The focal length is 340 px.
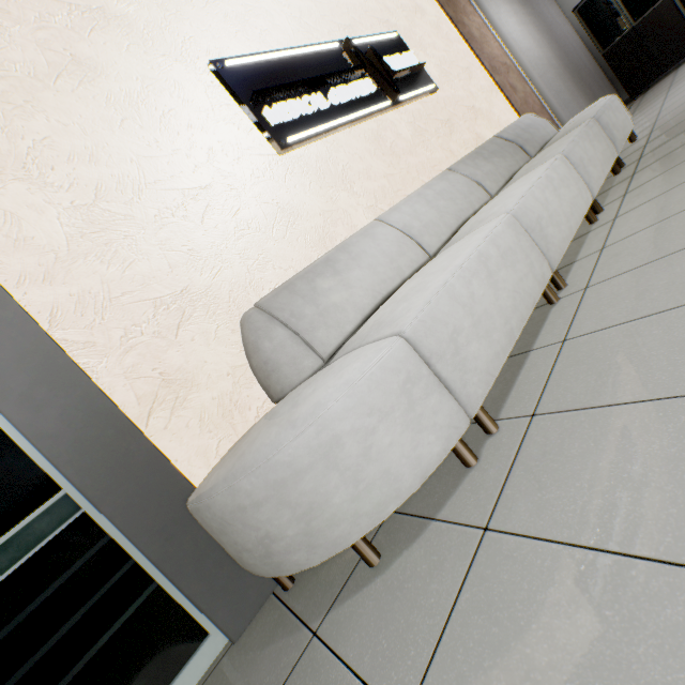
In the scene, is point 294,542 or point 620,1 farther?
point 620,1

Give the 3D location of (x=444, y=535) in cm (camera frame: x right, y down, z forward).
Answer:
(34, 65, 115)

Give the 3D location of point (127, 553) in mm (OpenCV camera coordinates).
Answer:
(-914, 900, 1459)

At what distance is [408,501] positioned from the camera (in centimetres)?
143

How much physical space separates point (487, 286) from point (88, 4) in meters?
2.86

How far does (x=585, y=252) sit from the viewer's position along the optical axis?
2.30 metres

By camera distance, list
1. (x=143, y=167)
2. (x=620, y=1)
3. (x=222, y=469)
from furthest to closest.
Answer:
(x=620, y=1), (x=143, y=167), (x=222, y=469)

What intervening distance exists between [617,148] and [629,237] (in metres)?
2.06

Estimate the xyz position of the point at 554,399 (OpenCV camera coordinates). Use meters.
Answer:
(0.82, 0.22, 1.32)

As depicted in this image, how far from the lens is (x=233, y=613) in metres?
1.49

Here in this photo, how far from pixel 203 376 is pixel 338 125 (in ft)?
7.44

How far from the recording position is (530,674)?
695mm

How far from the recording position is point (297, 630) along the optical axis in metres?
1.26

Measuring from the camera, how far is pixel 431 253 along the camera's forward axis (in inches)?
95.7

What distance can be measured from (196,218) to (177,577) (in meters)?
1.79

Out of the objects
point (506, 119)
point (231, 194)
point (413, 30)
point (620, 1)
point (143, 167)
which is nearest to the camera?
point (143, 167)

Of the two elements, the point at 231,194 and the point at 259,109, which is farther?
the point at 259,109

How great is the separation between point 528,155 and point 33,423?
4.71 m

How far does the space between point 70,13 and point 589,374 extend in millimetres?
3303

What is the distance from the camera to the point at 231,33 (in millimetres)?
2561

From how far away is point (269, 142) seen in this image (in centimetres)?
241

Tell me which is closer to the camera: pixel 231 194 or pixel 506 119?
pixel 231 194

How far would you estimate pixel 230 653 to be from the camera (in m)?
1.43
